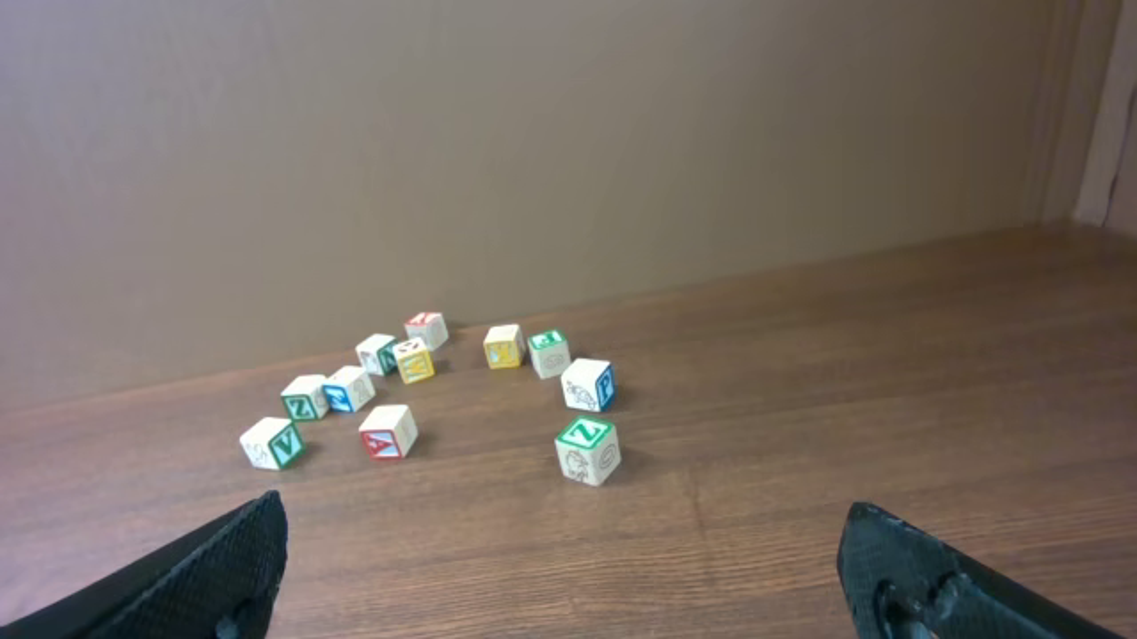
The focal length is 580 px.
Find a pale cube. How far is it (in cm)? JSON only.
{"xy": [587, 441], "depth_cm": 37.4}
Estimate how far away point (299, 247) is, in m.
0.610
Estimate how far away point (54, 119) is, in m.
0.547
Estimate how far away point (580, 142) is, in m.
0.570
